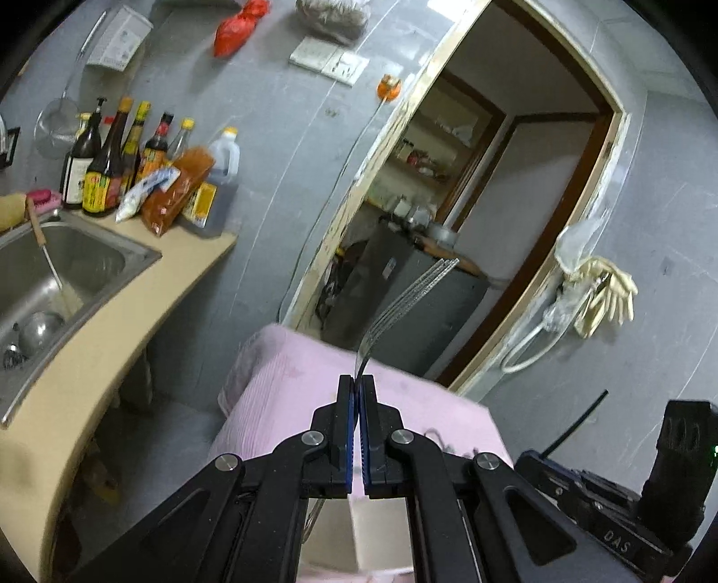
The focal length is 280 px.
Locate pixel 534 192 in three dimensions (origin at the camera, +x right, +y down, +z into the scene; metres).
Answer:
(0.935, -0.623, 1.113)

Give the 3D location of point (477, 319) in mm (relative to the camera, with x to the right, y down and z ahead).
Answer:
(600, 32, 1257)

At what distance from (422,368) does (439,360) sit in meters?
0.102

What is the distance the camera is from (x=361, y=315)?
1.321 m

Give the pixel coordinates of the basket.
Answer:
(359,532)

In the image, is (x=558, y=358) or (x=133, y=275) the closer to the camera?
(x=133, y=275)

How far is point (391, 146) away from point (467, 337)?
0.987 meters

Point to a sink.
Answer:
(46, 275)

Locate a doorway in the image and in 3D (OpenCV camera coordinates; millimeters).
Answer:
[485,215], at (801, -593, 1488)

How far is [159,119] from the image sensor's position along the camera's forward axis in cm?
42.5

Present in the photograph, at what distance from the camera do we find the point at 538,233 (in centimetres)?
103.9

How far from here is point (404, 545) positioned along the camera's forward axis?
205mm

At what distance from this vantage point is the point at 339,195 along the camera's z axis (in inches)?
24.27

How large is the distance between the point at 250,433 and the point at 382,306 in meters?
0.955

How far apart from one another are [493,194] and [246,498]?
6.083 ft

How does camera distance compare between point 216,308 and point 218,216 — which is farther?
point 216,308

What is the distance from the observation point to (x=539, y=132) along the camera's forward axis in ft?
3.700

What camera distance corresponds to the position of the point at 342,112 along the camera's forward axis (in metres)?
0.508

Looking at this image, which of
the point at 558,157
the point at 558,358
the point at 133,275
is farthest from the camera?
the point at 558,157

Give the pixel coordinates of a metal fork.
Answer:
(411,294)

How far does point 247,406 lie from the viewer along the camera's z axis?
0.300 metres
